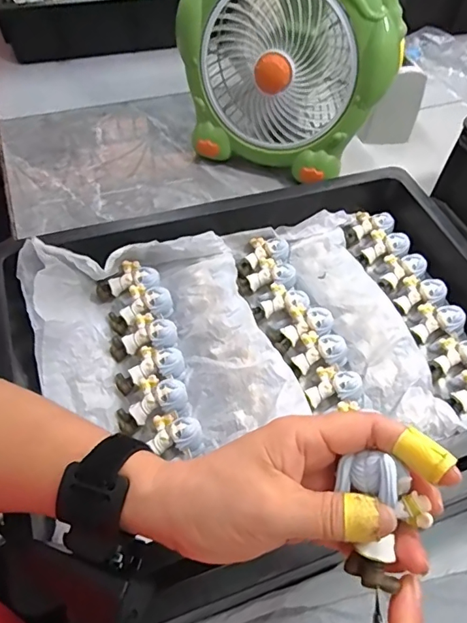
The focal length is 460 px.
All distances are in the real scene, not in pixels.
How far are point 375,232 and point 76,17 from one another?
823 mm

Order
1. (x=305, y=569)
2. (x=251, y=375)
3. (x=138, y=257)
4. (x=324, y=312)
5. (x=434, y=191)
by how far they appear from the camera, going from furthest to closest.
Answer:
(x=434, y=191) > (x=138, y=257) > (x=324, y=312) > (x=251, y=375) > (x=305, y=569)

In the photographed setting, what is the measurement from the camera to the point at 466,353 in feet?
1.409

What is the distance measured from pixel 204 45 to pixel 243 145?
5.02 inches

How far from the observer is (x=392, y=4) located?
48.9 cm

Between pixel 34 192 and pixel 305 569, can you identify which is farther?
pixel 34 192

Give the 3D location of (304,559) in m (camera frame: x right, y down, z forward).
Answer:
(0.053, 0.190, 0.341)

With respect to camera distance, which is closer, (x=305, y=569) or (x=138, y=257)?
(x=305, y=569)

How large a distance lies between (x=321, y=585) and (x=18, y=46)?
4.039 feet

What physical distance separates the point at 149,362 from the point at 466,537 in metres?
0.304

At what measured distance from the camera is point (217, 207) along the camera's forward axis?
18.89 inches

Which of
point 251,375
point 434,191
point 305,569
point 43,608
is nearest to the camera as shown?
point 43,608

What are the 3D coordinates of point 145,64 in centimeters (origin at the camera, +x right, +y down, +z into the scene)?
(-17.5, -48.3, 93.8)

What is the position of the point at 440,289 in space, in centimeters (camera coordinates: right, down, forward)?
(20.3, -1.9, 46.4)

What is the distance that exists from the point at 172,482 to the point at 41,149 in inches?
26.83

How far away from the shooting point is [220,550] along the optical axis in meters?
0.207

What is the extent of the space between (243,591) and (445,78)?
0.882 meters

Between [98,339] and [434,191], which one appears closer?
[98,339]

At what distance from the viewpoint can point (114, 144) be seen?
743mm

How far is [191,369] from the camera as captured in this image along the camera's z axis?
0.423 meters

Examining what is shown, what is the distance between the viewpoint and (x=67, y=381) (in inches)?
16.09

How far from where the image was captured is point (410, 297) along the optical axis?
47.3cm

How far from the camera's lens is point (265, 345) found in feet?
1.368
